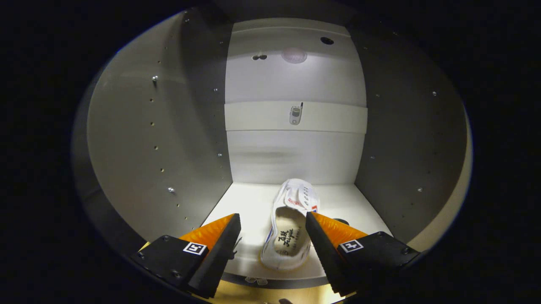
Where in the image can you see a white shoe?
(289, 228)

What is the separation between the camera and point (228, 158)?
0.341 metres

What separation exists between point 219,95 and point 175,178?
0.224 m

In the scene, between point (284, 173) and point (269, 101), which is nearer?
point (269, 101)

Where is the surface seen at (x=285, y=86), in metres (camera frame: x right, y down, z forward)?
(0.025, -0.178, 0.266)

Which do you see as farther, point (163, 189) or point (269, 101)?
point (269, 101)

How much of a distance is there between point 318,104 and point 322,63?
12.2 cm

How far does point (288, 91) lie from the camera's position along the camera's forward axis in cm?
27.0

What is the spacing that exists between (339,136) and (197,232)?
1.069 feet

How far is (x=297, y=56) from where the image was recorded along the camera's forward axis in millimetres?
231

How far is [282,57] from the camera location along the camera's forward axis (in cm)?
23.5

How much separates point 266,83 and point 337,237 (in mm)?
328

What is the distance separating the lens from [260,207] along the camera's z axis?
25.2 centimetres

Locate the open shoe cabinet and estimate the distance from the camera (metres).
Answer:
[291,76], 0.254 metres

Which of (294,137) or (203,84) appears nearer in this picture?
(203,84)

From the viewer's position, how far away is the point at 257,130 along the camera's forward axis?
1.025 feet

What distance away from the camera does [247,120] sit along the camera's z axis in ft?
1.001

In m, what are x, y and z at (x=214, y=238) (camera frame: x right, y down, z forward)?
(-0.048, 0.075, 0.086)

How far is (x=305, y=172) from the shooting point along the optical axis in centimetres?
33.8
